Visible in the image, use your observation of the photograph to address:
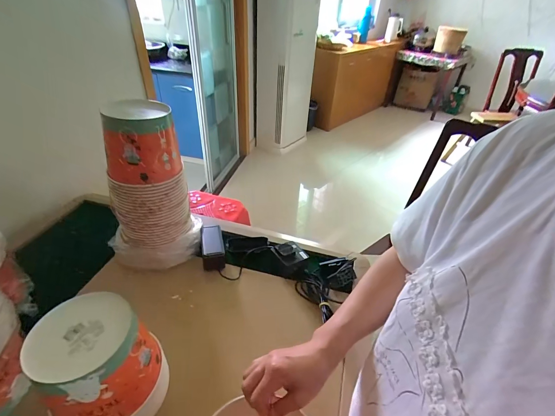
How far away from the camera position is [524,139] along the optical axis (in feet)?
0.826

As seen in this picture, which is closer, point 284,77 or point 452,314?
point 452,314

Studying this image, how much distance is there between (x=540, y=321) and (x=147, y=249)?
692 mm

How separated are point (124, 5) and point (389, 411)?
1.541m

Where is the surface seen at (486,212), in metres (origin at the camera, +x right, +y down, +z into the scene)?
(0.192, 0.004, 0.266)

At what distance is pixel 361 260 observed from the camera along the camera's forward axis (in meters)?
0.792

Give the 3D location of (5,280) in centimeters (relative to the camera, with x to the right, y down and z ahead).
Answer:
(-56.7, 15.2, 62.3)

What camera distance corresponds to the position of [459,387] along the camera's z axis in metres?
0.232

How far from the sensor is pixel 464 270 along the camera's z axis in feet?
0.850

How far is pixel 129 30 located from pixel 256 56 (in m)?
0.846

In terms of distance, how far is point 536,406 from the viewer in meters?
0.179

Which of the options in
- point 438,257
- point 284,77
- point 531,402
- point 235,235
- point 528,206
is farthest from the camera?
point 284,77

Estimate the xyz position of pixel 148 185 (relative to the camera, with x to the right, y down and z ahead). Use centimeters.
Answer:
(-26.7, -4.7, 61.7)

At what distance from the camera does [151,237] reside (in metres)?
0.681

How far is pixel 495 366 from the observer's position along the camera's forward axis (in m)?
0.210

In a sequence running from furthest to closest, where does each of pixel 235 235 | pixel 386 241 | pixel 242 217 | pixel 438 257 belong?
1. pixel 386 241
2. pixel 242 217
3. pixel 235 235
4. pixel 438 257

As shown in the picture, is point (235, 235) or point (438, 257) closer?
point (438, 257)

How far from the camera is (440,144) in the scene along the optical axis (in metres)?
1.203

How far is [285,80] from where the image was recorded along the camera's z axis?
8.604 ft

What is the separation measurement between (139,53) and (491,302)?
161.7 centimetres

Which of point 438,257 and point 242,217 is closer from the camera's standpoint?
point 438,257

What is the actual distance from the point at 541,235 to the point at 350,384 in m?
0.431

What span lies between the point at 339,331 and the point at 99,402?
33.5 cm
